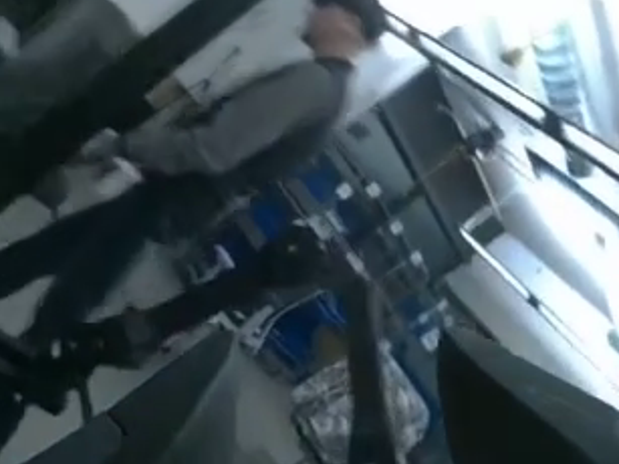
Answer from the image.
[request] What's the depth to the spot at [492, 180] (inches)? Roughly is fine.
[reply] Roughly 209 in.
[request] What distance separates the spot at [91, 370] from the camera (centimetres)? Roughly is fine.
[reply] The camera is 80 cm from the spot at [91, 370].
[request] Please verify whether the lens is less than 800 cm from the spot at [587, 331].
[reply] Yes.
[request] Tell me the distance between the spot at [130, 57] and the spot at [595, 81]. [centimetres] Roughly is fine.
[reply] About 383 cm, straight-line.
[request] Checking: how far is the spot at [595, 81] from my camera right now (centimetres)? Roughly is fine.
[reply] The spot at [595, 81] sits about 389 cm away.
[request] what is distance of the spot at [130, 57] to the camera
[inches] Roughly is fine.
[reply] It's roughly 24 in from the lens.
